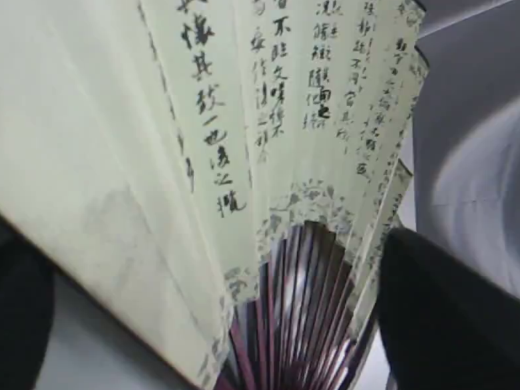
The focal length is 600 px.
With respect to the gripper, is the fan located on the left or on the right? Left
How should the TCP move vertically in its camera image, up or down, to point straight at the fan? Up
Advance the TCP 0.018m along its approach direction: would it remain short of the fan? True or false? True
